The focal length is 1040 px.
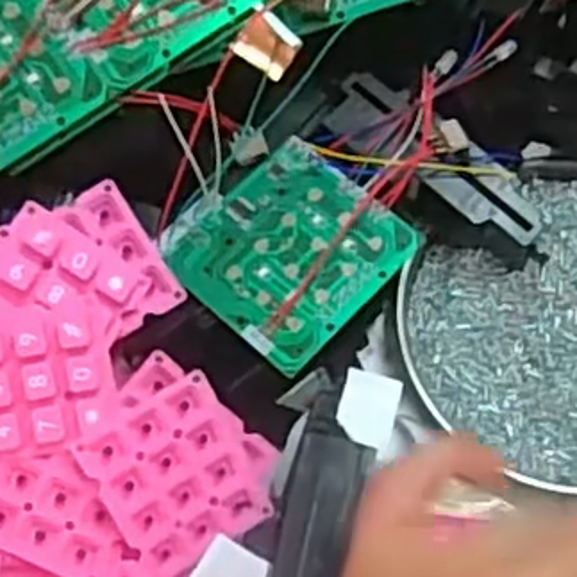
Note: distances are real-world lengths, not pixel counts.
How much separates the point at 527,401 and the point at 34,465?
0.182 meters

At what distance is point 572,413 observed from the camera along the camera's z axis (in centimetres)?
39.1

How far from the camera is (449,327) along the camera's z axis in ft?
1.319

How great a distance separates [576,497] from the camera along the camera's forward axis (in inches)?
15.10

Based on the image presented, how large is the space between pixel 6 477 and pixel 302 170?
15.4 cm

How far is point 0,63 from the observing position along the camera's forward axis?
38.0cm

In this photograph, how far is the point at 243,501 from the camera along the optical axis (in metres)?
0.375

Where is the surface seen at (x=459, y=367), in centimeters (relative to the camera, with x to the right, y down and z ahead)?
(6.6, 3.0, 39.7)

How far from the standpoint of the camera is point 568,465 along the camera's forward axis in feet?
1.259

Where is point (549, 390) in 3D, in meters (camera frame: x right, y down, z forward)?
(0.101, 0.039, 0.396)

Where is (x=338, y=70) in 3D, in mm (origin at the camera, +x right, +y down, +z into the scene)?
(20, -85, 409)

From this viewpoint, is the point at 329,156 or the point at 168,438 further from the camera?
the point at 329,156

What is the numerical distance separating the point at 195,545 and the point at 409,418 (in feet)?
0.296

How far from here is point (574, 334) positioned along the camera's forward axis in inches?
15.74

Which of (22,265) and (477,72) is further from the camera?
(477,72)

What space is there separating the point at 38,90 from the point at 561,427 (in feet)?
0.751

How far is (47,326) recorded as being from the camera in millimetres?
355

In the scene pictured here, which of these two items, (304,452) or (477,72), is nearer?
(304,452)

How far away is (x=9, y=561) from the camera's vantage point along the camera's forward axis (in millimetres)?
356

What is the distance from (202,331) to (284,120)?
0.295 ft

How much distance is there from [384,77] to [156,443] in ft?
0.541
